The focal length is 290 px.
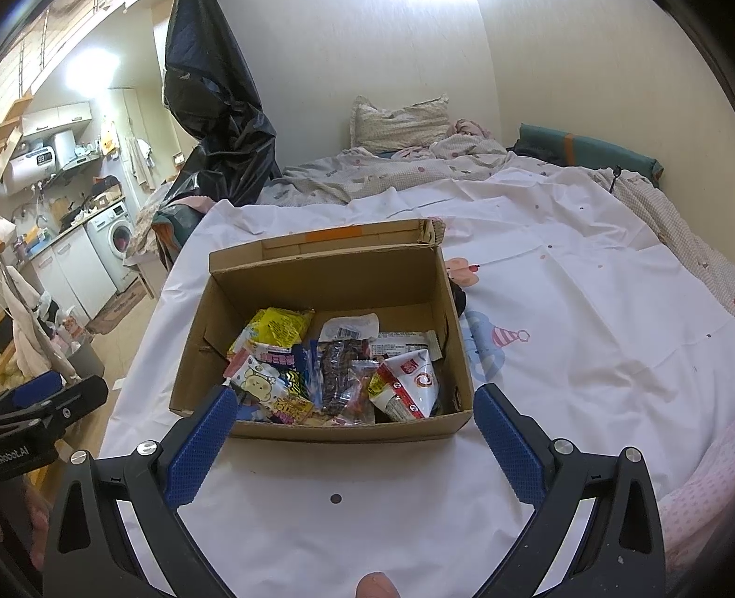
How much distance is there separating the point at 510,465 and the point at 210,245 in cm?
67.8

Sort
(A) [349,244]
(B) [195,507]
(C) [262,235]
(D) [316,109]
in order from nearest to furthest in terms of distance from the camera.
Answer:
(B) [195,507], (A) [349,244], (C) [262,235], (D) [316,109]

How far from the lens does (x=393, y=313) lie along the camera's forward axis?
380mm

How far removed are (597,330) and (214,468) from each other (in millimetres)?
499

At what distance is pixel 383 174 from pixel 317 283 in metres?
0.736

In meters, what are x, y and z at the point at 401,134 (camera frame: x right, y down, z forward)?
(0.200, -0.924, 1.422)

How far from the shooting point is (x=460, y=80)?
1.329m

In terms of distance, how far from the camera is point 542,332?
0.329m

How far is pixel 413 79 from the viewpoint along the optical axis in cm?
132.7

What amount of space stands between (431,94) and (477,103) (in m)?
0.309

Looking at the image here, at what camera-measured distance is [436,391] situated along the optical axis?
0.772 feet

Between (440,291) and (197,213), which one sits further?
(197,213)

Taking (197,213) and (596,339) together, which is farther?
(197,213)

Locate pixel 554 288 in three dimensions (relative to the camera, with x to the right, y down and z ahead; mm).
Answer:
(286, -17, 372)

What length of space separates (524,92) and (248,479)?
1.931 m

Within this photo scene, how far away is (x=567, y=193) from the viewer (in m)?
0.596

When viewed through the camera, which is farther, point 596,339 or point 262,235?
point 262,235

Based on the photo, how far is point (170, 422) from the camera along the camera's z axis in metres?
0.300

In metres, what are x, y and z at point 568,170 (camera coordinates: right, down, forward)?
(0.589, -0.374, 0.626)

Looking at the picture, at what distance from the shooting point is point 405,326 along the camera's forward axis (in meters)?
0.365

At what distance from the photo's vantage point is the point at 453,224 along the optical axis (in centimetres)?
59.5

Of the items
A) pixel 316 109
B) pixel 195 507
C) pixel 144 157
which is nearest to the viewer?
pixel 195 507

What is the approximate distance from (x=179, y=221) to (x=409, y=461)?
66.4cm
